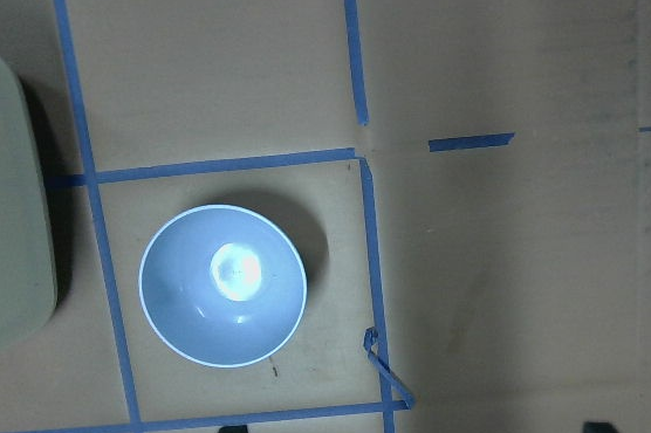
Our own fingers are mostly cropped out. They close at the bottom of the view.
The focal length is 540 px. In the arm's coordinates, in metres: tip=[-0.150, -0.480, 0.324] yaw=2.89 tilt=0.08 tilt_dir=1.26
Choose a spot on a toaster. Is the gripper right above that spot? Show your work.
Toaster: at (22, 211)
Where the gripper would land: (392, 232)
Gap right in the image ≈ -0.311 m
Gap up in the image ≈ 0.025 m
Image right, in the arm's axes = (cos(yaw), sin(yaw)) = (cos(2.89), sin(2.89)) = (-0.969, 0.249)
Image up, in the arm's axes = (-sin(yaw), cos(yaw)) = (-0.249, -0.969)
Move = gap right · image right + gap up · image up = -0.311 · (-0.969, 0.249) + 0.025 · (-0.249, -0.969) = (0.295, -0.102) m
Goal = tip + move = (-0.150, -0.480) + (0.295, -0.102) = (0.145, -0.582) m
Length of the move = √(0.295² + (-0.102)²) = 0.312 m
Lined up (within 0.02 m)? 0.312 ≥ 0.02, so no
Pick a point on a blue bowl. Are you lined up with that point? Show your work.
Blue bowl: at (235, 269)
Where the gripper would land: (392, 232)
Gap right in the image ≈ -0.141 m
Gap up in the image ≈ -0.032 m
Image right, in the arm's axes = (cos(yaw), sin(yaw)) = (cos(2.89), sin(2.89)) = (-0.969, 0.249)
Image up, in the arm's axes = (-sin(yaw), cos(yaw)) = (-0.249, -0.969)
Move = gap right · image right + gap up · image up = -0.141 · (-0.969, 0.249) + (-0.032) · (-0.249, -0.969) = (0.145, -0.004) m
Goal = tip + move = (-0.150, -0.480) + (0.145, -0.004) = (-0.005, -0.484) m
Length of the move = √(0.145² + (-0.004)²) = 0.145 m
Lined up (within 0.02 m)? 0.145 ≥ 0.02, so no
